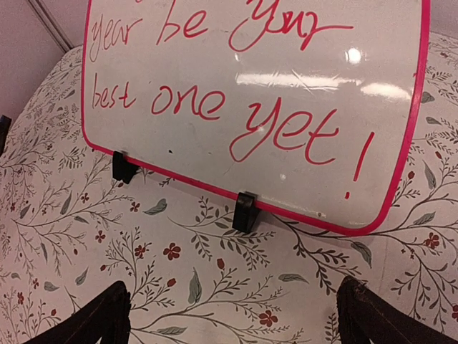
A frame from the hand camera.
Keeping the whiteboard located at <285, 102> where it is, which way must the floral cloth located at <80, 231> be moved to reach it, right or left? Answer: Right
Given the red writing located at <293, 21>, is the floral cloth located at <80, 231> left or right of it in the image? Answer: Left
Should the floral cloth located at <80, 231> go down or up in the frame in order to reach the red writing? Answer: Up
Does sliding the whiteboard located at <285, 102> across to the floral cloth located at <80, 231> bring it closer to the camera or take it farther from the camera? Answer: Farther
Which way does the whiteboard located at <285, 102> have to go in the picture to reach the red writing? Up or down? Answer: Up
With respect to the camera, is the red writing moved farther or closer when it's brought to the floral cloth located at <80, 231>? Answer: Farther
